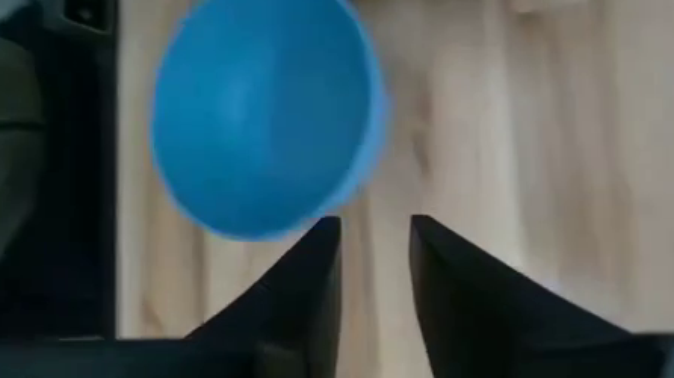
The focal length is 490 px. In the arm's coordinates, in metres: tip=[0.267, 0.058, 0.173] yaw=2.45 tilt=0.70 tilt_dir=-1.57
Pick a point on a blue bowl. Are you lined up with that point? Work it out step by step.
Blue bowl: pixel (265, 106)
Spot straight below the gripper: (514, 232)
Offset right in the image ≈ -0.156 m
Offset up in the image ≈ 0.085 m
Image right, in the arm's axes = (cos(yaw), sin(yaw)) = (cos(2.45), sin(2.45)) = (-0.770, 0.638)
Image up, in the arm's axes = (-sin(yaw), cos(yaw)) = (-0.638, -0.770)
Move = offset right × image right + offset up × image up = -0.156 × (-0.770, 0.638) + 0.085 × (-0.638, -0.770) = (0.066, -0.165) m
Goal = tip + move = (0.267, 0.058) + (0.066, -0.165) = (0.333, -0.107) m
Distance to move = √(0.066² + (-0.165)²) = 0.178 m
Lined up (within 0.02 m)? 0.178 ≥ 0.02, so no
